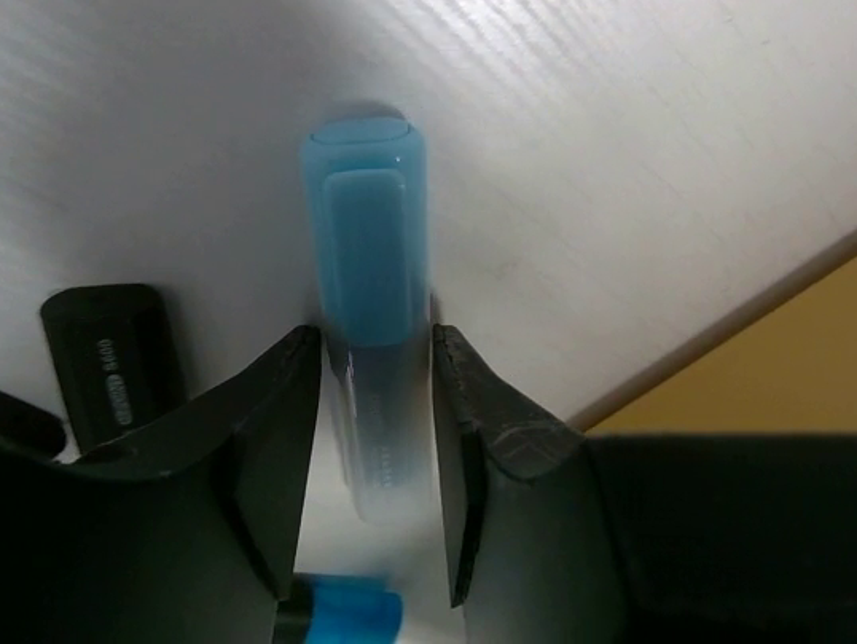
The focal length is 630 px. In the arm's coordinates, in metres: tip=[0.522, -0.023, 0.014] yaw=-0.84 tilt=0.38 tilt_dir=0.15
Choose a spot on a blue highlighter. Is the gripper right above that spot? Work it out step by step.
Blue highlighter: pixel (363, 164)
Where the gripper would land: (373, 337)
Gap right in the image ~ -0.003 m
Gap up in the image ~ 0.051 m
Image right, in the arm's axes = (cos(yaw), sin(yaw)) = (cos(-0.84), sin(-0.84)) = (0.667, -0.745)
Image up, in the arm's axes = (-sin(yaw), cos(yaw)) = (0.745, 0.667)
Move = gap right * image right + gap up * image up = -0.003 * (0.667, -0.745) + 0.051 * (0.745, 0.667) = (0.036, 0.036) m
Goal = tip + move = (0.522, -0.023) + (0.036, 0.036) = (0.558, 0.013) m
Distance to move = sqrt(0.036**2 + 0.036**2) = 0.051 m
Lined up (within 0.02 m)? 0.051 >= 0.02, so no
